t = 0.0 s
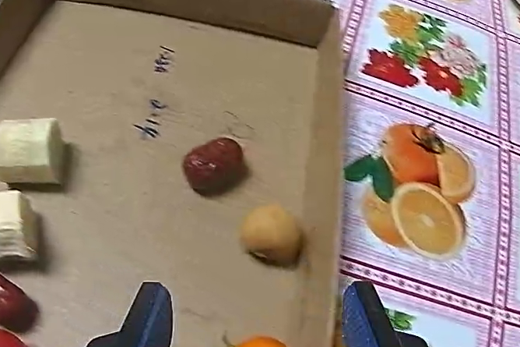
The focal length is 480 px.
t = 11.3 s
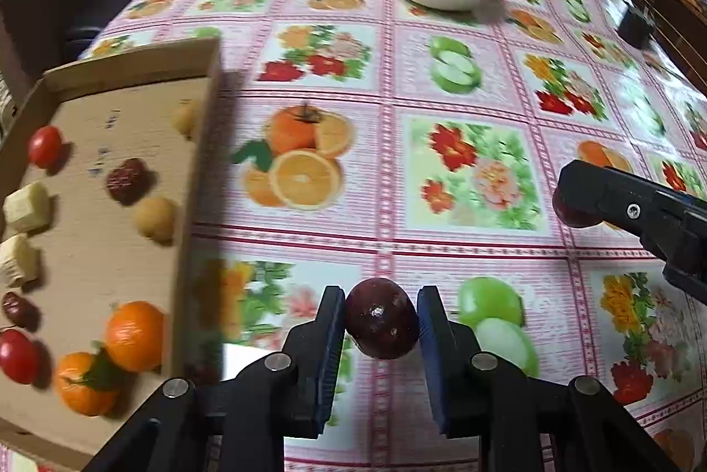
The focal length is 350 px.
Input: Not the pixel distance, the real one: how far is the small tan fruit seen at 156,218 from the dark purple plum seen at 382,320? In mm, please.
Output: 137mm
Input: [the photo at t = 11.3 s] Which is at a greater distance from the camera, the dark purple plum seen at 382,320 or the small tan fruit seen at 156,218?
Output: The small tan fruit
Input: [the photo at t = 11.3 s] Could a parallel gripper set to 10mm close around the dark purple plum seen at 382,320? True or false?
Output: False
